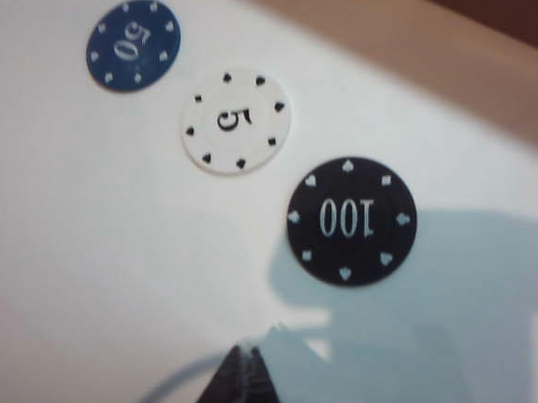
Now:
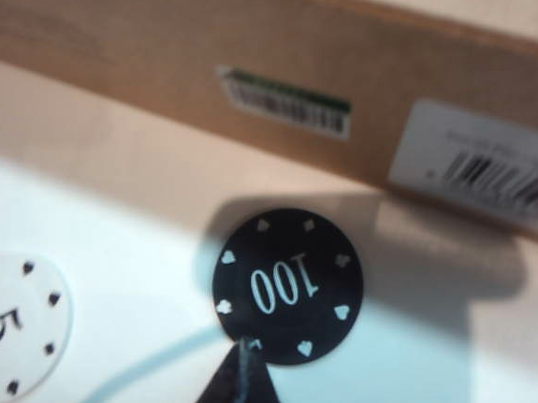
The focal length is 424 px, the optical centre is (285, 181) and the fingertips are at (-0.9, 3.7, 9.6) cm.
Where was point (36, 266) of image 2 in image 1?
[266, 80]
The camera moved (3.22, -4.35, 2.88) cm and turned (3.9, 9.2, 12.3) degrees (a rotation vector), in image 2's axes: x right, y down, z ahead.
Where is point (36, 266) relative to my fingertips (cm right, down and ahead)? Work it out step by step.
In image 1: (266, 80)
Lens distortion: small
Without the rotation = (266, 80) rotated by (-3.9, -9.2, -12.3) degrees = (179, 122)
Parallax in y = 122 - 266 = -144 px
Pixels from centre = 122 - 181 = -59 px
Depth = (focal length * move down - pixels from centre * move ahead) / parallax = (424 * (-4.35) - (-59) * 2.88) / (-144) = (-1844.4 - (-169.92)) / (-144) = -1674.48 / (-144) = 11.6 cm
Right of the camera = (x - centre x) * depth / focal length = (36 - 285) * 11.6 / 424 = -6.8 cm
Down from the camera = (y - centre y) * depth / focal length = (266 - 181) * 11.6 / 424 = 2.3 cm
From the fingertips = (right, down, depth) - fingertips = (-6.8, 2.3, 11.6) - (-0.9, 3.7, 9.6) = (-5.9, -1.4, 2.0) cm
Between the fingers? no
